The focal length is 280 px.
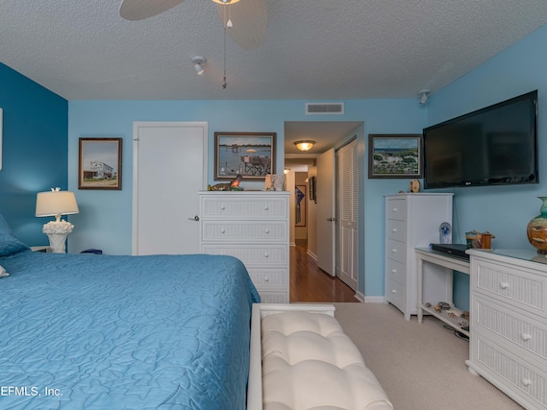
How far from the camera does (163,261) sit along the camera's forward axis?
178 cm

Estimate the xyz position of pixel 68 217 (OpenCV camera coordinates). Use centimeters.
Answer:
(-246, 15, 329)

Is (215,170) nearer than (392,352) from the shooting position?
No

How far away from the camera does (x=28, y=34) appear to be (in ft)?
6.65

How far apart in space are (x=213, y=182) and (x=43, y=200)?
1.69 meters

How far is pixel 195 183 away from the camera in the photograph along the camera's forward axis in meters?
3.38

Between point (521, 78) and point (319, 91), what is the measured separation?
1.69 meters

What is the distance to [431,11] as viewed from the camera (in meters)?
1.89

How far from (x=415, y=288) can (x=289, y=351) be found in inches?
83.5

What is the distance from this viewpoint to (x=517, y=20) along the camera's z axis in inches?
79.7

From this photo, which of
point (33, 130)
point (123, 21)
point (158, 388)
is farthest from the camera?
point (33, 130)

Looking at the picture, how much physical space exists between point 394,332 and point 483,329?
0.80m

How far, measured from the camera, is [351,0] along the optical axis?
1.76 m

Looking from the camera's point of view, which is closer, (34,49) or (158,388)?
(158,388)

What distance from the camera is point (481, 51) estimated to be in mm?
2412

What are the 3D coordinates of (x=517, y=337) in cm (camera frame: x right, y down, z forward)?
(141, 77, 170)

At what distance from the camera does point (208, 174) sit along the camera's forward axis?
133 inches

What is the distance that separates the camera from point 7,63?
96.7 inches

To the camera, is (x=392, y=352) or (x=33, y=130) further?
(x=33, y=130)

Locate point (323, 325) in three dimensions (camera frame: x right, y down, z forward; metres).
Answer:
(0.27, 0.65, 1.53)

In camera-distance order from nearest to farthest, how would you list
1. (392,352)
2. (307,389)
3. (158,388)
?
(158,388) → (307,389) → (392,352)

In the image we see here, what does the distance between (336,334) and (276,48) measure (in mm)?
2116

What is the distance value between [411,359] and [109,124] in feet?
12.8
